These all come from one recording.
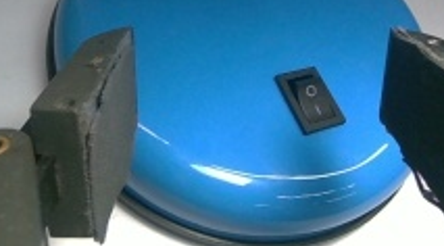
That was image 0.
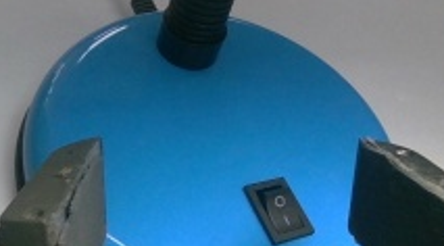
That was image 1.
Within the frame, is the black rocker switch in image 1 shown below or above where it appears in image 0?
below

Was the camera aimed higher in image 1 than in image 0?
yes

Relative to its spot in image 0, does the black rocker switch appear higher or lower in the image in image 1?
lower

